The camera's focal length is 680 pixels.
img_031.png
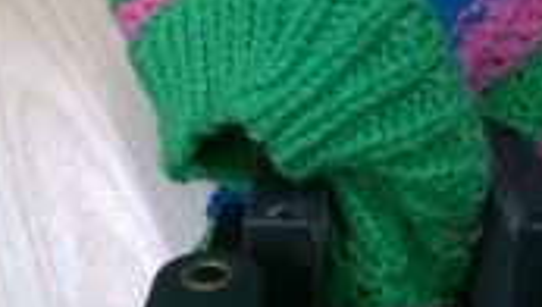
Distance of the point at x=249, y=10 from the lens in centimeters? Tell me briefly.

About 8.0 cm from the camera.

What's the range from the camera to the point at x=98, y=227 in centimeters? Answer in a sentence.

The camera is 16.0 cm from the point at x=98, y=227.

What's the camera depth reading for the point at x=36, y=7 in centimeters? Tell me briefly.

Somewhere near 18.7 cm.

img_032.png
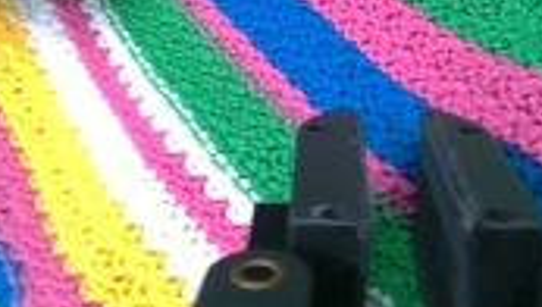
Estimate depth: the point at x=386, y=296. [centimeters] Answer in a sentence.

The camera is 8.7 cm from the point at x=386, y=296.

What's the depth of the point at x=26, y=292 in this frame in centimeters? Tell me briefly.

10.7 cm or so.

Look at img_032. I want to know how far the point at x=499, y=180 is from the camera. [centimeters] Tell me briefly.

Close to 7.5 cm.

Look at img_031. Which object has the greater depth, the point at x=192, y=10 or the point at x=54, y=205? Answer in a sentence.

The point at x=54, y=205 is the farther one.

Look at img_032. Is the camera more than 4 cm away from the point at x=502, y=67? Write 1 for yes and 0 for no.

1

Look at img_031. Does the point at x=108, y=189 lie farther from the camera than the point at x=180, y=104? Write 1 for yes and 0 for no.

1

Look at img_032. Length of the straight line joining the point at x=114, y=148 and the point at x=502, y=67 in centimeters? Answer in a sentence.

I'd say 6.5 cm.

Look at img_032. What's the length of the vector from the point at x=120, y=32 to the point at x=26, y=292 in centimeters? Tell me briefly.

Straight line: 5.4 cm.

